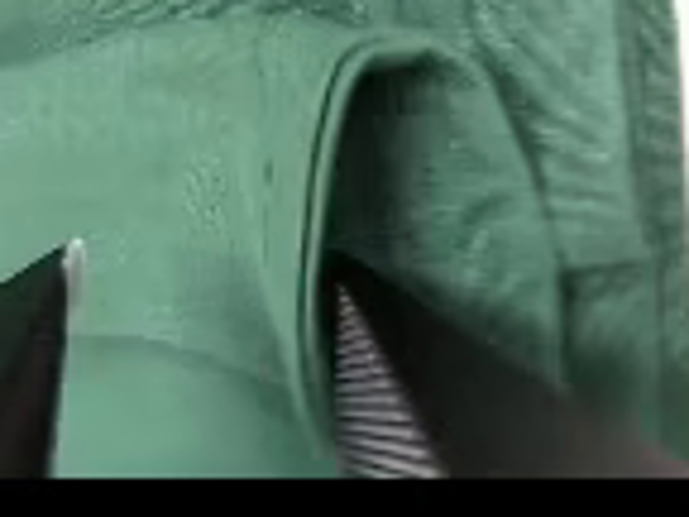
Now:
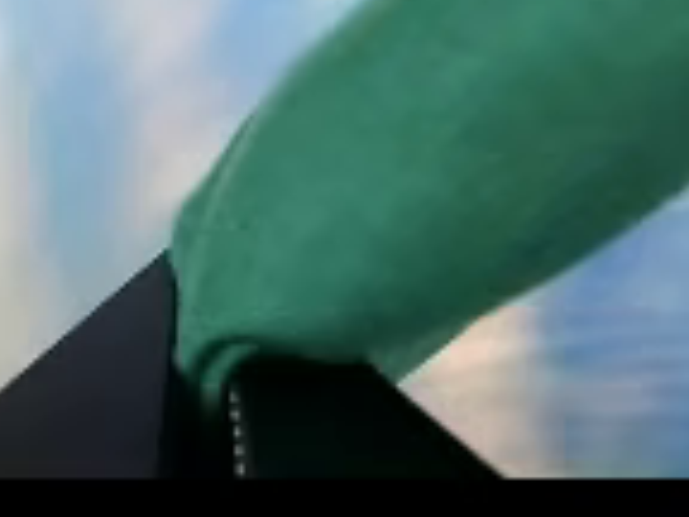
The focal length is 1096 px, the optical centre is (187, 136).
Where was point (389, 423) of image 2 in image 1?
on the gripper
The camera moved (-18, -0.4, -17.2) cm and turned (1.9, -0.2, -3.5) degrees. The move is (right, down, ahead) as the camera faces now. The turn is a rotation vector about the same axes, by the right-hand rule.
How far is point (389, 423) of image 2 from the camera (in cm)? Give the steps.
Same point in image 1: it moves with the camera, so can't triangulate
Depth ≈ 13.9 cm
